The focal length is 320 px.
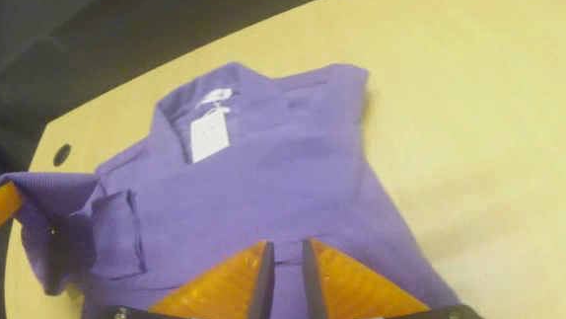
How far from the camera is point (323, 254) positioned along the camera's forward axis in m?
0.15

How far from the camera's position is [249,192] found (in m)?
0.28

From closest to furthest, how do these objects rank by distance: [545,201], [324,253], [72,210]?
[324,253] → [545,201] → [72,210]

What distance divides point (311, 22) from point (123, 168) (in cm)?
36.7

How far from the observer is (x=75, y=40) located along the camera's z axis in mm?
471

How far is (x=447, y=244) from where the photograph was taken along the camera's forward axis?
20.9 centimetres

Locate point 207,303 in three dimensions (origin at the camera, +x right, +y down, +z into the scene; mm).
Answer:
(-27, 61, 103)

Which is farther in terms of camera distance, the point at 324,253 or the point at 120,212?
the point at 120,212

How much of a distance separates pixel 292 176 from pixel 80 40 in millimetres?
513

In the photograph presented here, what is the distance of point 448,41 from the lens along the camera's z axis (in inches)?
12.21

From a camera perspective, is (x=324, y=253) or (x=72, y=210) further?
(x=72, y=210)

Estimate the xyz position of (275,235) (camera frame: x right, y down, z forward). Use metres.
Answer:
(-0.006, 0.070, 0.249)

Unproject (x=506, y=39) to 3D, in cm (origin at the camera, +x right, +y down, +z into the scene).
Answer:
(26.1, -14.2, 27.4)

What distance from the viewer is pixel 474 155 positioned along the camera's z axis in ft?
0.77

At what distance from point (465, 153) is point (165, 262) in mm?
299

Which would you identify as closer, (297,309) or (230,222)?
(297,309)

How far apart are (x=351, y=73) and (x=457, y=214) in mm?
179

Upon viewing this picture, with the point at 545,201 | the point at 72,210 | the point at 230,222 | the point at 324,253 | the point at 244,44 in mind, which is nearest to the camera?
the point at 324,253

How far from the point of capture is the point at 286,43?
0.42 meters

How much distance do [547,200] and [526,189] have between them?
24 mm

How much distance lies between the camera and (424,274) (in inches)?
7.54

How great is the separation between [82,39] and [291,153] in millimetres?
494

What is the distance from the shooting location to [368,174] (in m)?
0.26
